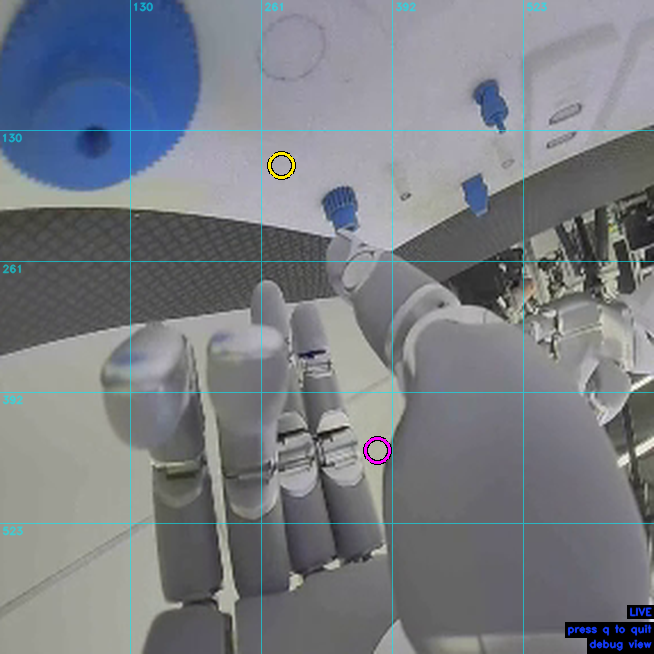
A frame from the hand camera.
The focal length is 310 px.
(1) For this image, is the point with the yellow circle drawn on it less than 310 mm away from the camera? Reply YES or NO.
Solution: YES
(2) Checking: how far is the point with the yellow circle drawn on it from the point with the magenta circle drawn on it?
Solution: approx 1160 mm
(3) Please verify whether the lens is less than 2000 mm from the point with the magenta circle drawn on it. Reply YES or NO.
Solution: YES
